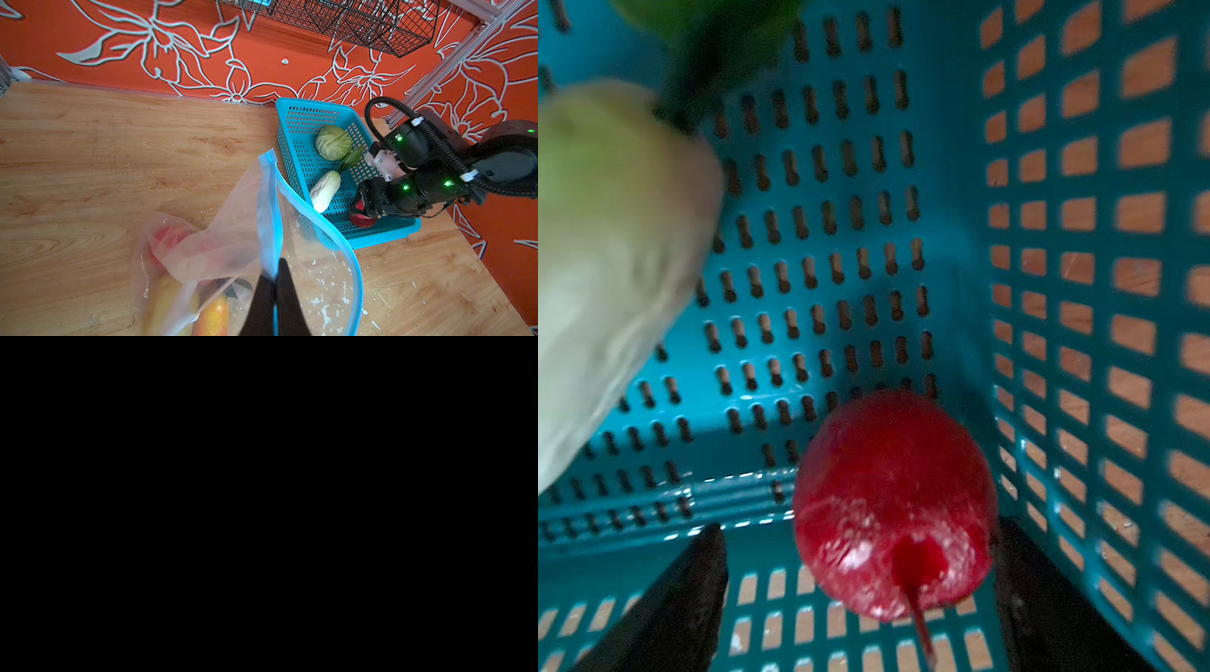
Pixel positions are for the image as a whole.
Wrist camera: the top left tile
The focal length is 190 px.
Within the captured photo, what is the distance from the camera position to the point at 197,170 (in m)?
0.42

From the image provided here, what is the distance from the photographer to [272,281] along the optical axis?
0.254 ft

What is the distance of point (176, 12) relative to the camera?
0.40 meters

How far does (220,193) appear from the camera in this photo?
409 mm

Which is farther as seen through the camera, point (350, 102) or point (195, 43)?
point (350, 102)

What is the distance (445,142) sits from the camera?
0.831 feet

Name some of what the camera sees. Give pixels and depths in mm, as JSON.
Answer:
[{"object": "green leaf", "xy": [354, 157], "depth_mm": 497}, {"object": "green cabbage", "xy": [333, 142], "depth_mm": 505}]

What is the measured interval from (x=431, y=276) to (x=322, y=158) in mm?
377

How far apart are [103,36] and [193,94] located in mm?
212

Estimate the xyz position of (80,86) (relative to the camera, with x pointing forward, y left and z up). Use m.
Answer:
(0.448, 0.461, 0.166)

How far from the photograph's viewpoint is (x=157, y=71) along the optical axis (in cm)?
48.6

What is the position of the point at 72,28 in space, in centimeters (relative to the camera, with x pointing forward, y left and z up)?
(38.4, 41.2, 25.4)

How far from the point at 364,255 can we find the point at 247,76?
534 millimetres

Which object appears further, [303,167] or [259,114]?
[259,114]

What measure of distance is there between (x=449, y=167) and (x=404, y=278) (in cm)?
31.0

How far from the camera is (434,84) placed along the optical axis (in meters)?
0.70

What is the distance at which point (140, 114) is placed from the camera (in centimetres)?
45.2

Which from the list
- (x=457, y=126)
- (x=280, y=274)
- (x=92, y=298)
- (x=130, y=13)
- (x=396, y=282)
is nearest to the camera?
(x=280, y=274)
